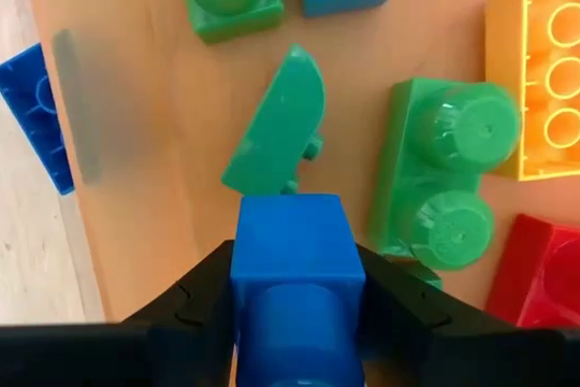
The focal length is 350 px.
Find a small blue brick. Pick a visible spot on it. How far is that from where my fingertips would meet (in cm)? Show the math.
Where the fingertips would meet: pixel (289, 254), depth: about 10.9 cm
Small blue brick: pixel (299, 273), depth: about 7.8 cm
Forward = object depth - fingertip depth = 7.8 - 10.9 = -3.1 cm
Right of the fingertips: about -0.1 cm
Down from the fingertips: about -0.1 cm
Straight-line distance = sqrt(forward^2 + right^2 + down^2) = sqrt((-3.1)^2 + (-0.1)^2 + (-0.1)^2) = 3.1 cm
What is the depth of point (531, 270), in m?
0.129
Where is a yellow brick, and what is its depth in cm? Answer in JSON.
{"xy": [545, 87], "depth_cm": 11.1}
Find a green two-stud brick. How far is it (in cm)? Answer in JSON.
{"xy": [448, 176], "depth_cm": 11.7}
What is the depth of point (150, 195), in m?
0.143
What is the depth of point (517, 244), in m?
0.138
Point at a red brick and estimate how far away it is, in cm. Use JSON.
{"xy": [550, 285], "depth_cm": 12.5}
